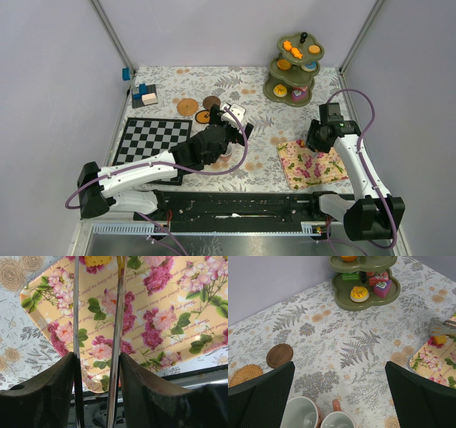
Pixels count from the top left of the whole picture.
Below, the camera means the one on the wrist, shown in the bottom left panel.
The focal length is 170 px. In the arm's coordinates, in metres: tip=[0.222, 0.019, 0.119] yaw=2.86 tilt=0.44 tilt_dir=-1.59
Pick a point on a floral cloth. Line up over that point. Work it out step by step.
Floral cloth: pixel (186, 316)
Spot straight below the gripper: (106, 312)
Gap right in the picture ≈ 0.111 m
Gap up in the picture ≈ -0.002 m
Picture right, in the arm's axes = (cos(yaw), sin(yaw)) = (cos(2.86), sin(2.86)) = (-0.961, 0.278)
Picture up, in the arm's axes = (-sin(yaw), cos(yaw)) = (-0.278, -0.961)
Move = gap right * picture right + gap up * picture up = 0.111 * (-0.961, 0.278) + (-0.002) * (-0.278, -0.961) = (-0.106, 0.033) m
New position = tip + move = (0.222, 0.019) + (-0.106, 0.033) = (0.116, 0.052) m
Distance to move = sqrt((-0.106)^2 + 0.033^2) = 0.111 m
Already lined up (within 0.02 m)? 0.111 >= 0.02, so no
